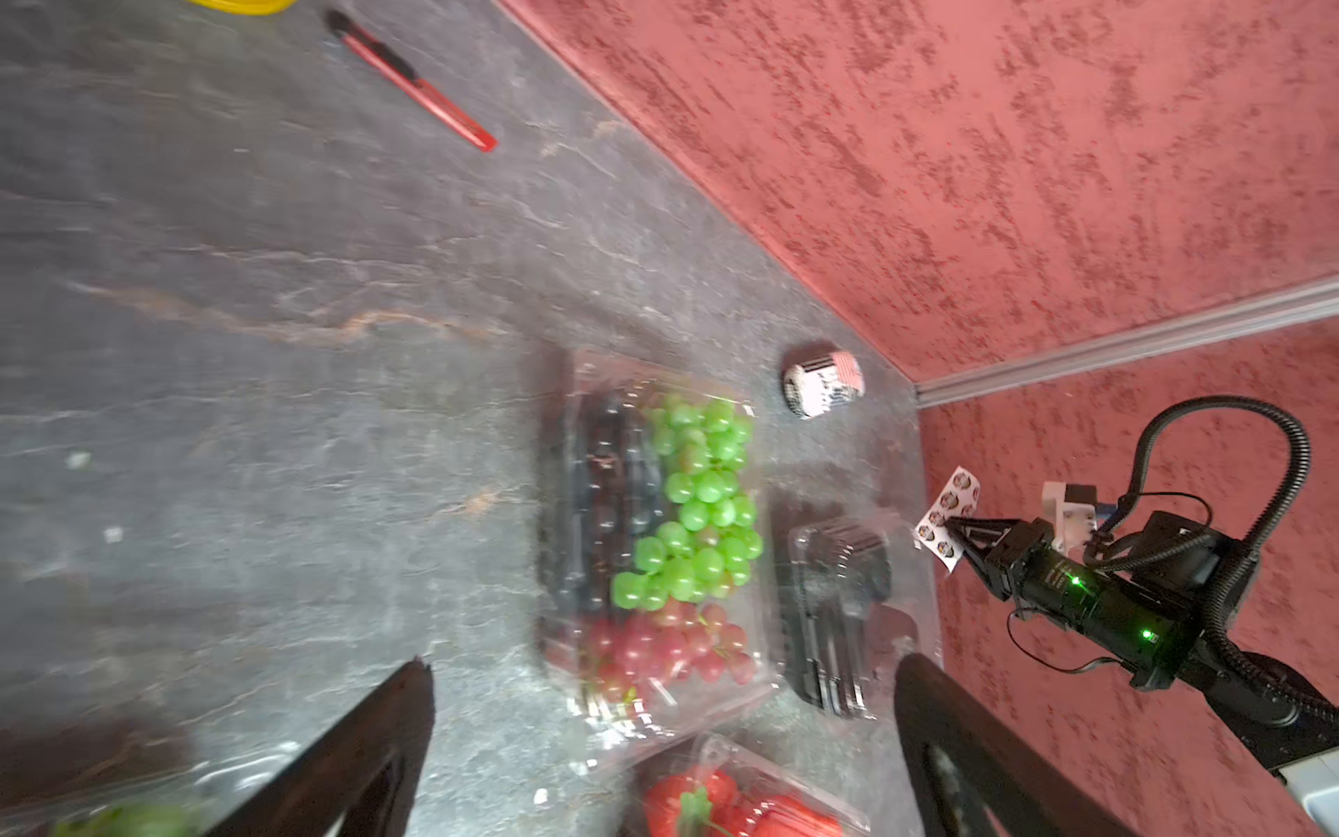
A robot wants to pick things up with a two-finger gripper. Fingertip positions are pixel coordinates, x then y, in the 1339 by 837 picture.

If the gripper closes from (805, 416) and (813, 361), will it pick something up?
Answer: No

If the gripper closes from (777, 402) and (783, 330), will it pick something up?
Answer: No

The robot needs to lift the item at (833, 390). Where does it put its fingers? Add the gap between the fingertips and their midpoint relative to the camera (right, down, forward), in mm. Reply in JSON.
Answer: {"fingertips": [[805, 352], [824, 418]], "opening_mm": 78, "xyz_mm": [183, -34, 572]}

